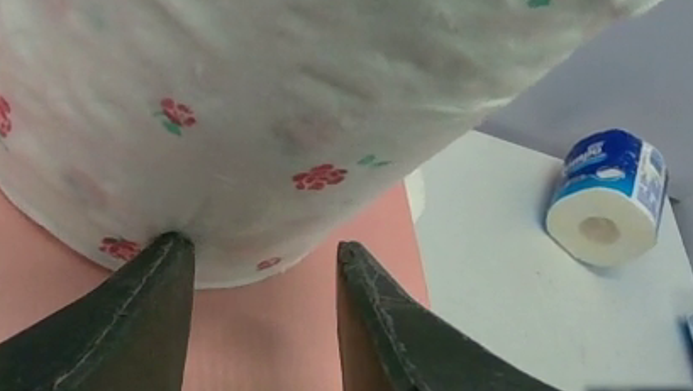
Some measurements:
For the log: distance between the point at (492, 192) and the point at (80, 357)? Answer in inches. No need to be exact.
Looks like 30 in.
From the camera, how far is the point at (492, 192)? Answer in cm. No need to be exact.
82 cm or so.
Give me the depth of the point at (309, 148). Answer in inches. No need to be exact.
It's about 4 in away.
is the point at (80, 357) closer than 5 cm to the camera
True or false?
False.
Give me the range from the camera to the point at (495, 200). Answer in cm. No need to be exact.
The depth is 82 cm.
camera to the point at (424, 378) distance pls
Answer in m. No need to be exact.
It's about 0.08 m away.
